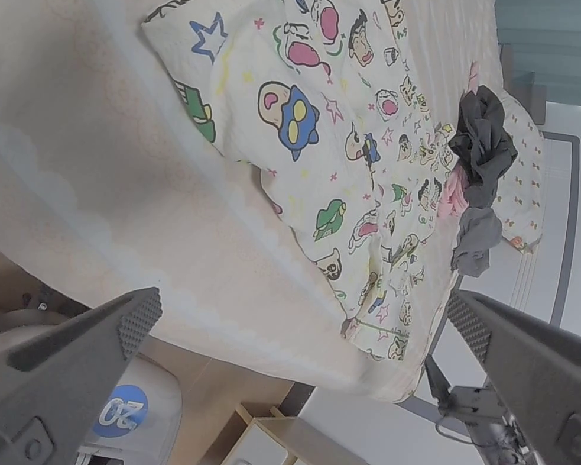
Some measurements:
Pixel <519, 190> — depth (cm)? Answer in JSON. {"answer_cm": 107.9}
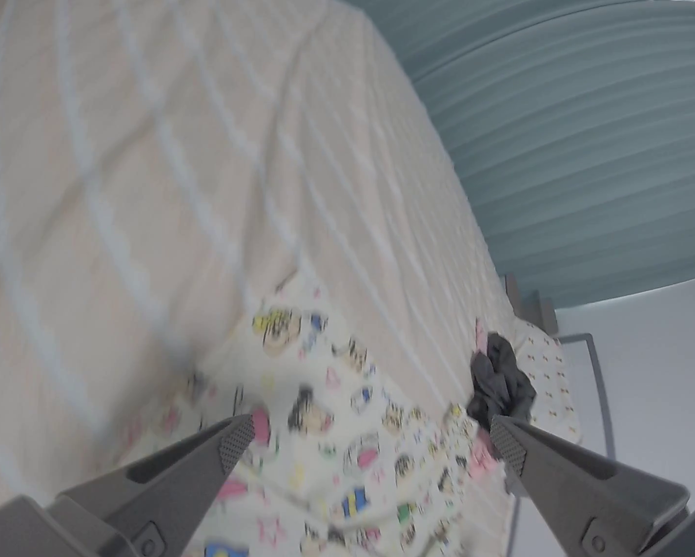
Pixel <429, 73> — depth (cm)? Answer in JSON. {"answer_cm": 103.0}
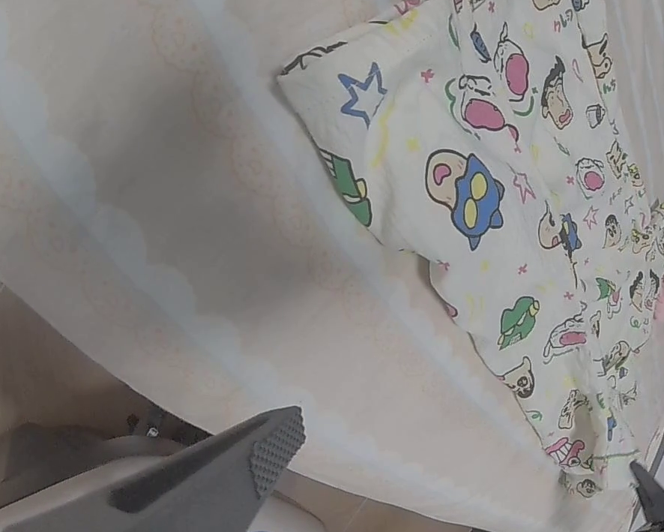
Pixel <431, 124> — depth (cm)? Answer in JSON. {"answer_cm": 16.9}
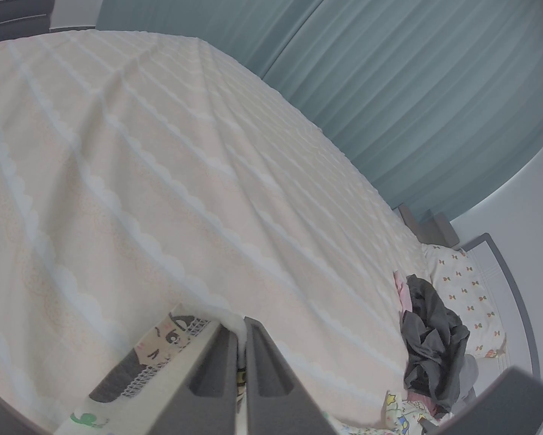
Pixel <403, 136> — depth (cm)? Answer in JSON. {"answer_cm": 105.3}
